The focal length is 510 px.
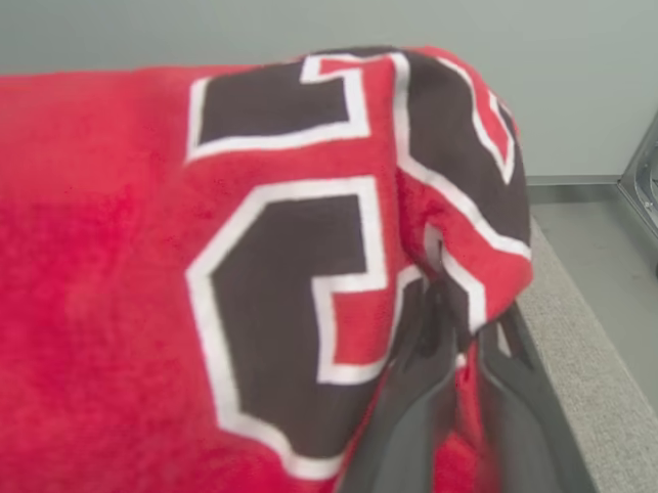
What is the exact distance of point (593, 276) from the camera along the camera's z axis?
68.1 cm

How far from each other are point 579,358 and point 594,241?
0.608 m

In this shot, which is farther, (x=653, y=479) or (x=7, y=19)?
(x=7, y=19)

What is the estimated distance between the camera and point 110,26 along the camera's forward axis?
0.528m

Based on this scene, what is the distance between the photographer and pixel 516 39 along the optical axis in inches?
22.21

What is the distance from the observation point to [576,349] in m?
0.205

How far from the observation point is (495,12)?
540mm

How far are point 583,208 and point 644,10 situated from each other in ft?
1.081

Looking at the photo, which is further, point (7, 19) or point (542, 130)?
point (542, 130)

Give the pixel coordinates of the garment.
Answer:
(59,265)

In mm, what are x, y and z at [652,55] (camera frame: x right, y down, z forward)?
(417, -255, 588)

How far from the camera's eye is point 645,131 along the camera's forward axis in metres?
0.677

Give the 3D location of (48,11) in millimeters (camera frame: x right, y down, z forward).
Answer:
(-246, -210, 514)

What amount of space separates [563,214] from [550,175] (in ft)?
0.267

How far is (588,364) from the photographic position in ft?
0.656

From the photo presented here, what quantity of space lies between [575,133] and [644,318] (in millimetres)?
283

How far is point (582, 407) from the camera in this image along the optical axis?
0.186 meters

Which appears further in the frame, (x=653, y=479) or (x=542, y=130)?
(x=542, y=130)
